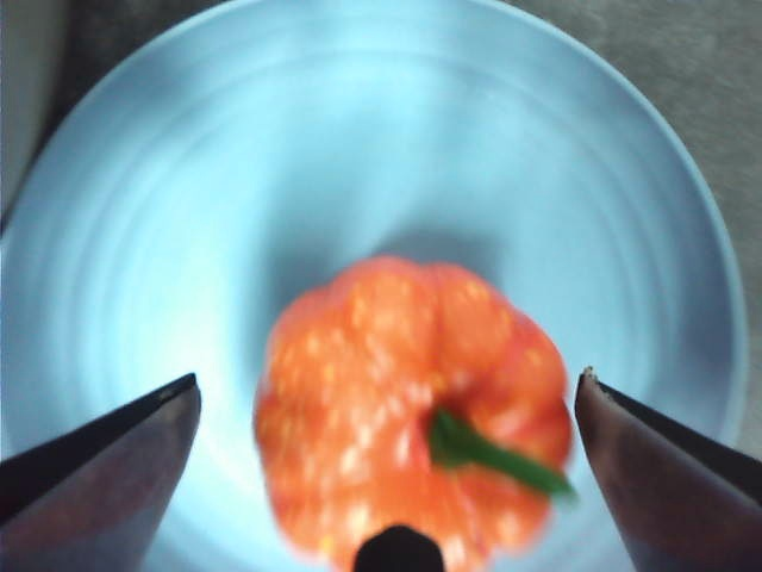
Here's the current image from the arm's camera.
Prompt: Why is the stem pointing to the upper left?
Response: It doesn't; it points to the lower right.

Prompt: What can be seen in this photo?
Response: An orange pumpkin-like object with a green stem on a light blue round dish, with dark gripper parts at the edges and a grey surface behind.

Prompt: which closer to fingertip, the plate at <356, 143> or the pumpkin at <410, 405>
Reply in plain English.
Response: The pumpkin is the nearer one.

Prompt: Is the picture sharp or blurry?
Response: It is rather blurry, with soft edges on most things.

